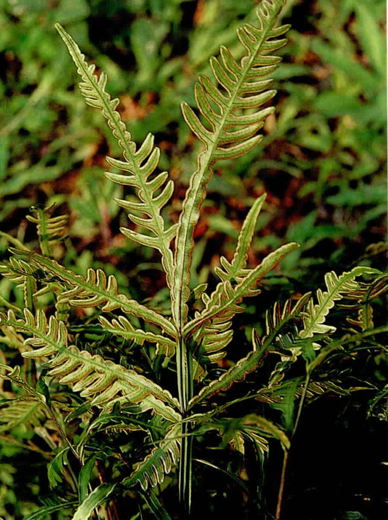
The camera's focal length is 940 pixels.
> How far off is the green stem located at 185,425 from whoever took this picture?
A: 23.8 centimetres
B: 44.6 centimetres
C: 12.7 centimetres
B
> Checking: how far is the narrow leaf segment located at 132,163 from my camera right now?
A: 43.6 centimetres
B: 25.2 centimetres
A
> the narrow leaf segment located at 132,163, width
2.6 centimetres.
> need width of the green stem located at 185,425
0.4 centimetres.
